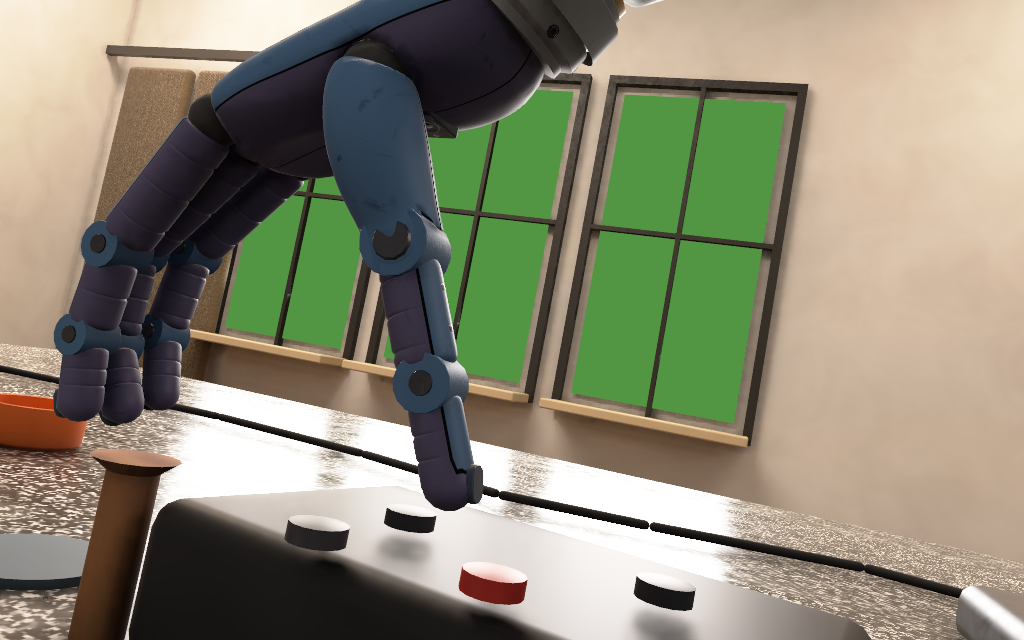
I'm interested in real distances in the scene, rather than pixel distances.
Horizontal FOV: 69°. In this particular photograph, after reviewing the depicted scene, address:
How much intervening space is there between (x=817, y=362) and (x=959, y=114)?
54.51 inches

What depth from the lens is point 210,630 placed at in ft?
1.083

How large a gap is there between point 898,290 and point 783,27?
150.8 cm

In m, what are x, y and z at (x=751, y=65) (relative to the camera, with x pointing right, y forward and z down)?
(1.275, 3.957, -1.355)

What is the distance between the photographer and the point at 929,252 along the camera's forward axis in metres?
3.577

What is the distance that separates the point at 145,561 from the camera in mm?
359

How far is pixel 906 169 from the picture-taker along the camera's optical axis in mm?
3657

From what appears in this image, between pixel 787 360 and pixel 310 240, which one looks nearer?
pixel 787 360

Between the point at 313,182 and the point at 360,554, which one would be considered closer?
the point at 360,554

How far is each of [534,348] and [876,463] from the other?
69.84 inches

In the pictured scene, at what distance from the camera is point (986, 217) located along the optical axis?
352.3cm

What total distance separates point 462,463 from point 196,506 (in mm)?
220

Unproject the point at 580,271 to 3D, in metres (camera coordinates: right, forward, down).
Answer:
(0.373, 4.042, -0.264)

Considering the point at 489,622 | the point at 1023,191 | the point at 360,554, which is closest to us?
the point at 489,622

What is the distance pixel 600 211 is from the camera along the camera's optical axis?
4104 mm

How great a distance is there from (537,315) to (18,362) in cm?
277.6

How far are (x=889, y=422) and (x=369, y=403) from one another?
2.767 meters

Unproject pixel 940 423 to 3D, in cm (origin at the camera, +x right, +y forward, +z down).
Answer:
(200.0, 346.8, 48.3)

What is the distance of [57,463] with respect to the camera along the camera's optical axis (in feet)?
2.450

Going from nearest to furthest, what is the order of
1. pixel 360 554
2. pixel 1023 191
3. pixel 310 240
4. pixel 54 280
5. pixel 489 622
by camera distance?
pixel 489 622 → pixel 360 554 → pixel 1023 191 → pixel 310 240 → pixel 54 280

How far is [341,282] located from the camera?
4.524 meters

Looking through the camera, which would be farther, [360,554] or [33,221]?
[33,221]

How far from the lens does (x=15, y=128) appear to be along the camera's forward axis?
4676 mm
